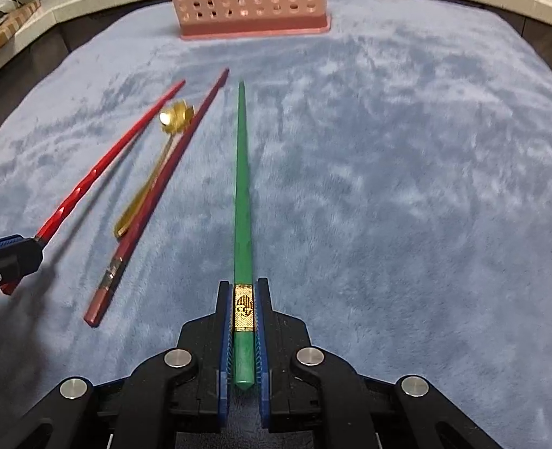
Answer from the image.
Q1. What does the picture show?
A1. A black gripper is over a green chopstick on a mottled blue-grey surface, with red and dark red sticks and a gold-coloured utensil to the left.

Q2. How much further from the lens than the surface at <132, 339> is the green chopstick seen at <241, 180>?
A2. It's 43mm deeper.

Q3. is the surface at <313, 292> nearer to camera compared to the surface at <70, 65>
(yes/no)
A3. Yes.

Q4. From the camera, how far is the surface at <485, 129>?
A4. I'd estimate 205mm.

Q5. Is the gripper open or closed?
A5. Nearly closed, around the green stick.

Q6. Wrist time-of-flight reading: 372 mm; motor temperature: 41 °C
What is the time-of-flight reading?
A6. 372 mm

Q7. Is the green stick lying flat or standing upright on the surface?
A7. The green stick is lying flat.

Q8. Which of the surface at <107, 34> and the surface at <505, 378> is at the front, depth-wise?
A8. The surface at <505, 378>.

